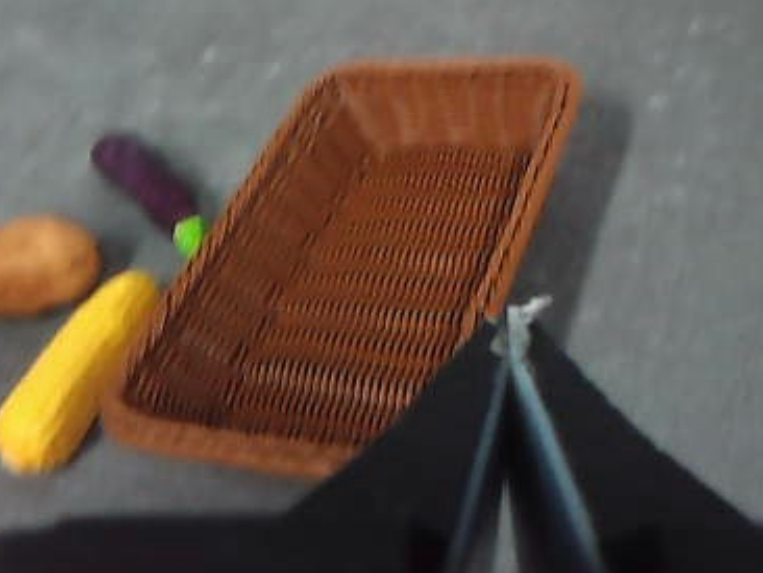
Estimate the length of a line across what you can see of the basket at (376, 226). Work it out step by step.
Real span ≈ 27.7 cm
Edges: (225, 461), (497, 59)
Apparent span = √((497 - 225)² + (461 - 59)²) = 485 px
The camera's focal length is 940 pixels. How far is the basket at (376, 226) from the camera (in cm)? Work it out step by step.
Depth = focal length · real span / apparent span = 940 · 27.7 / 485 = 53.7 cm
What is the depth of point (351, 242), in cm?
58.5
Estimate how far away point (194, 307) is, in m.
0.513
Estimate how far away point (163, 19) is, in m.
0.855
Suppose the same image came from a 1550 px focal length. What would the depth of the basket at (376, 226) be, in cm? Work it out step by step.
Depth = focal length · real span / apparent span = 1550 · 27.7 / 485 = 88.5 cm
